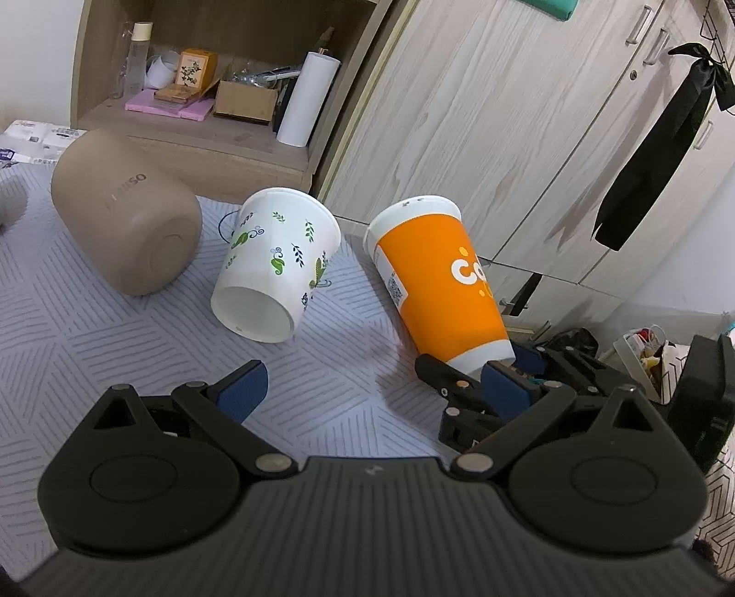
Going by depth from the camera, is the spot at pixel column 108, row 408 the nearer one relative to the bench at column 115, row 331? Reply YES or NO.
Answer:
YES
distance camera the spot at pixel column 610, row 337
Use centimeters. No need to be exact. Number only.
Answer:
102
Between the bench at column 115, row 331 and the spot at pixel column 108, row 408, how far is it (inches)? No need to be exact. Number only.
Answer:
5
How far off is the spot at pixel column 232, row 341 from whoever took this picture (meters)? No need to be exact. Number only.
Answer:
0.20
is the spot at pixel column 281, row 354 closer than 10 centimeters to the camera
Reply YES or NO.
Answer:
NO
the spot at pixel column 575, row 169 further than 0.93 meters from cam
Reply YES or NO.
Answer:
NO
